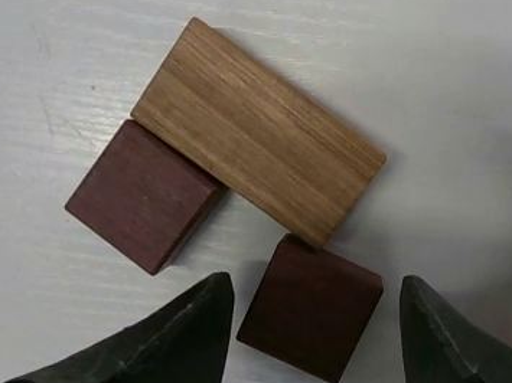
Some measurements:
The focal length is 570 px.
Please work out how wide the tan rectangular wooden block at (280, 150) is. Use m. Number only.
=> 0.029
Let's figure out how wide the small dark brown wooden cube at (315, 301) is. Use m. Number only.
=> 0.029
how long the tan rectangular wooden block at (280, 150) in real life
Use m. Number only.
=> 0.059
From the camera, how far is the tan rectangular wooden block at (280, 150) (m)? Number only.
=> 0.142
